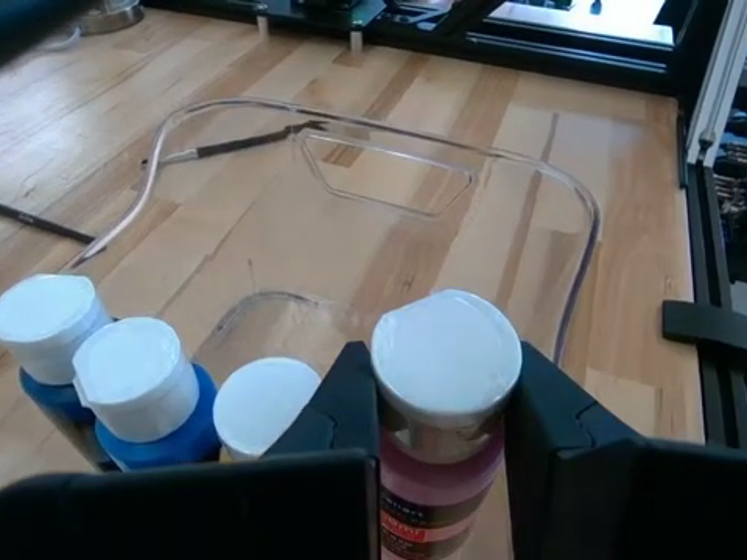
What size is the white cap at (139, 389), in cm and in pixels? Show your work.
Real span ≈ 3.3 cm
Edge pixels: (108, 325), (161, 436)
Apparent span = √((161 - 108)² + (436 - 325)²) = 123 px
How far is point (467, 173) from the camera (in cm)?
37.4
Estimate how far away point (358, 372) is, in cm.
8.9
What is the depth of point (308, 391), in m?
0.124
